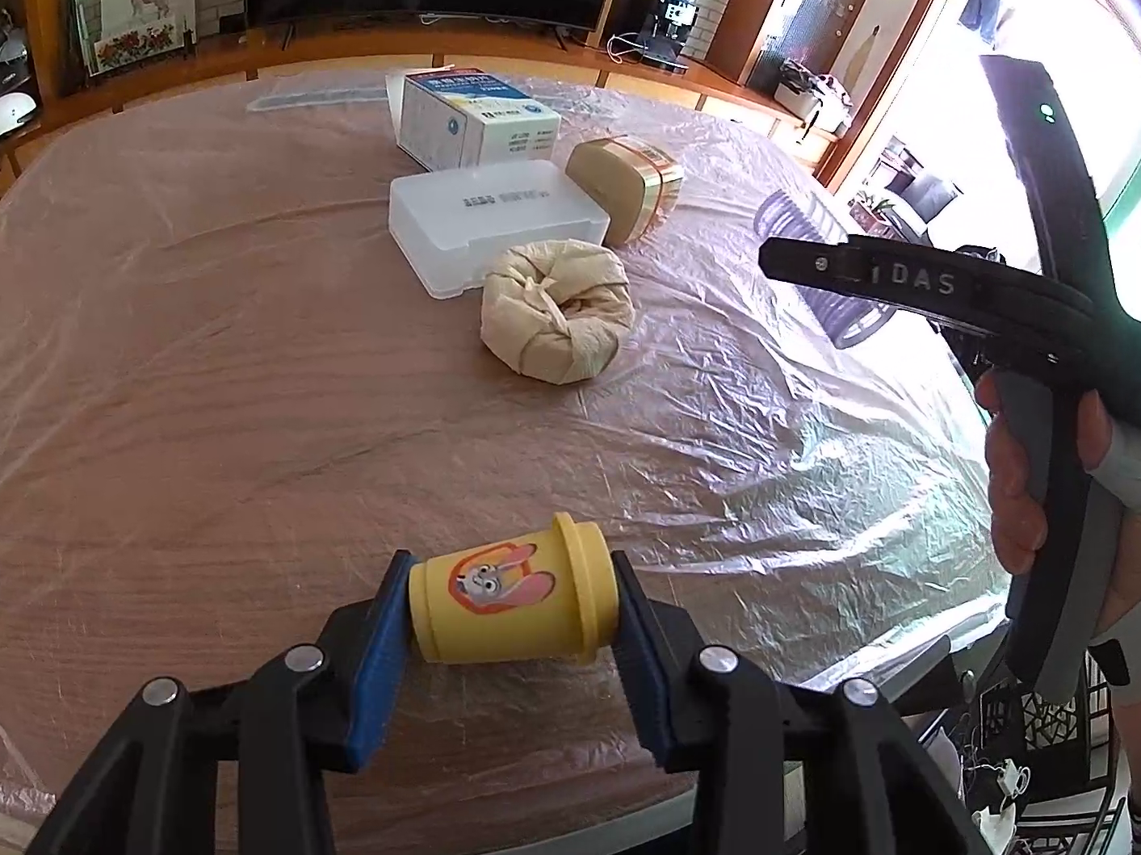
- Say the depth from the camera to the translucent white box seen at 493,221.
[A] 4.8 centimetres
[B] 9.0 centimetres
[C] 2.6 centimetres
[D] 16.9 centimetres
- [D]
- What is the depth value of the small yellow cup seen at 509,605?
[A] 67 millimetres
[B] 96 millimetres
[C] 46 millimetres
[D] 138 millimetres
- [B]
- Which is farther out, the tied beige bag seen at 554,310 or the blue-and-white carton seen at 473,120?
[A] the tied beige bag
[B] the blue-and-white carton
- [B]
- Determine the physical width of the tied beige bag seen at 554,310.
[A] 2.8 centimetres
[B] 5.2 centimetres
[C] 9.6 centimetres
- [B]
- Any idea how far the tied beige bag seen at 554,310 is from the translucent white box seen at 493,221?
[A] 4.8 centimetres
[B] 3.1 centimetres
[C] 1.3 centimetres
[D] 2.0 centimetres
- [A]
